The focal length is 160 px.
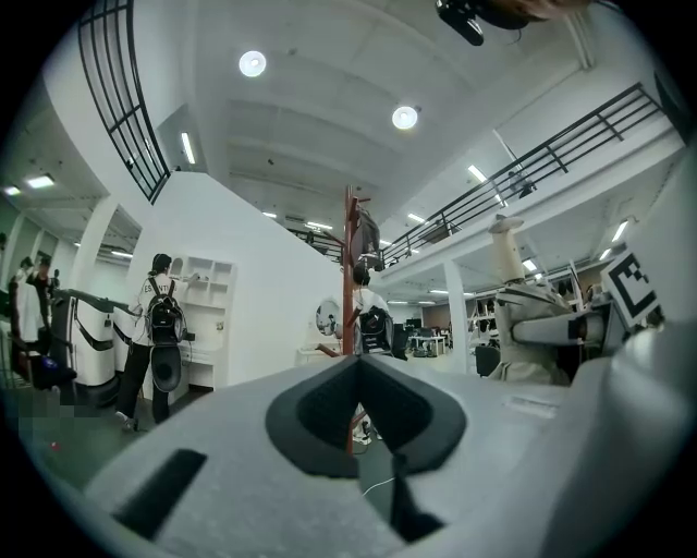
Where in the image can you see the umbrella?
(524,316)

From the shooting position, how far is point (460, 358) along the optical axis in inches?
99.66

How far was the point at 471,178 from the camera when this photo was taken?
3.771 m

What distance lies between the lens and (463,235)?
8.952 feet

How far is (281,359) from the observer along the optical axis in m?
2.161

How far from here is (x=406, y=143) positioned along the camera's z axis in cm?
334.2

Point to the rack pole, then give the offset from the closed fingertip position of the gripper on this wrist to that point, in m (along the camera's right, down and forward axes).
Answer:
(347,263), offset (-0.019, -0.104, 0.448)

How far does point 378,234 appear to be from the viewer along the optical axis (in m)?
0.595

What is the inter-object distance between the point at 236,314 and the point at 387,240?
5.808 meters

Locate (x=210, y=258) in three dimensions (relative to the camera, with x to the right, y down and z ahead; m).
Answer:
(-2.036, -0.279, 1.953)

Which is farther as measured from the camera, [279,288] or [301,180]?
[301,180]

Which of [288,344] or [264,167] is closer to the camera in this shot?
[288,344]

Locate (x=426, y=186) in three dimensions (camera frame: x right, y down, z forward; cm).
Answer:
(226.4, -274.9, 433.0)

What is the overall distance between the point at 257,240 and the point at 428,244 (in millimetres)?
3651

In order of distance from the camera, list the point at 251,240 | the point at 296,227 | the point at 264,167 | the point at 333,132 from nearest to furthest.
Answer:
the point at 251,240
the point at 333,132
the point at 264,167
the point at 296,227

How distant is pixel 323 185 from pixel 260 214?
3.037 m

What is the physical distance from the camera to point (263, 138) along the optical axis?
3240 millimetres

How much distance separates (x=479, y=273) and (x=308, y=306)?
169.56 inches

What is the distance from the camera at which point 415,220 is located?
5.601 meters
